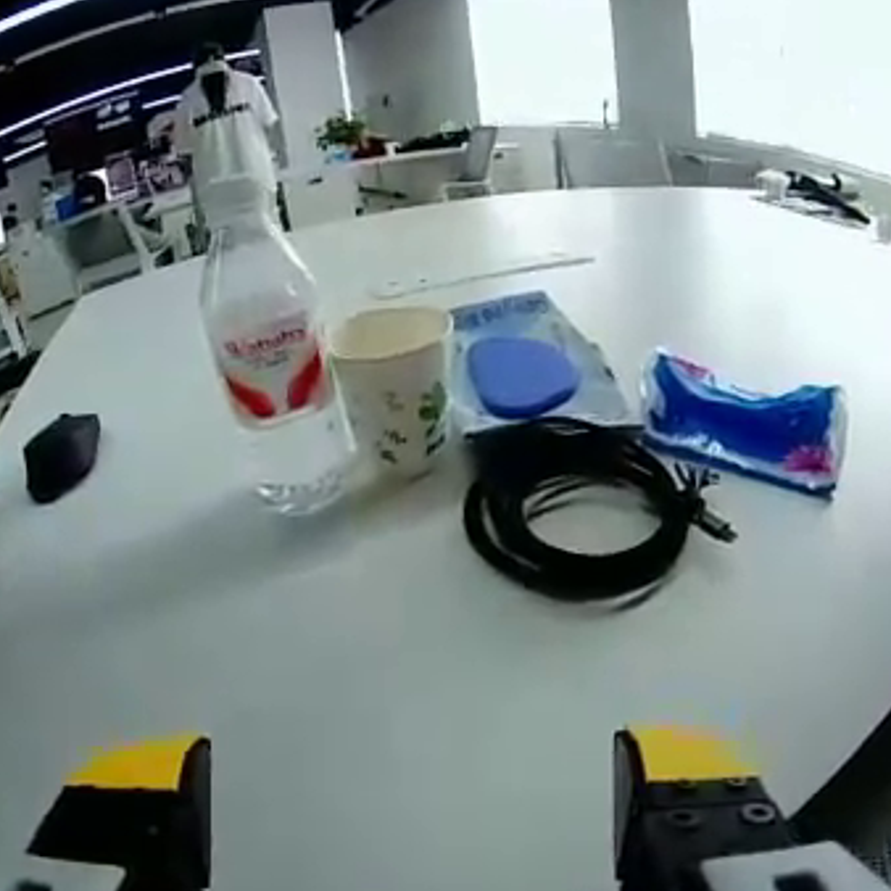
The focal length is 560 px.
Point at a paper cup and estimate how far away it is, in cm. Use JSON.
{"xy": [394, 399], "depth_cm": 27.5}
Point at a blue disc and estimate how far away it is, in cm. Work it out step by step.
Location: (517, 367)
Opposite edges: (467, 376), (581, 376)
Apparent size = 581 − 467 = 114 px
Actual size ≈ 8.0 cm
Distance from the camera = focal length × actual size ÷ apparent size = 560 × 8.0 ÷ 114 = 39.3 cm
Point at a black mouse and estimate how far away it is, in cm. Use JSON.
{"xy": [59, 452], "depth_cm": 34.7}
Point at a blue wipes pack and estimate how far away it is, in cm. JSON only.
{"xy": [749, 425], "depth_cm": 29.9}
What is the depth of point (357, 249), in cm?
80.7
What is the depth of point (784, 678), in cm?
18.1
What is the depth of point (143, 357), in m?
0.550
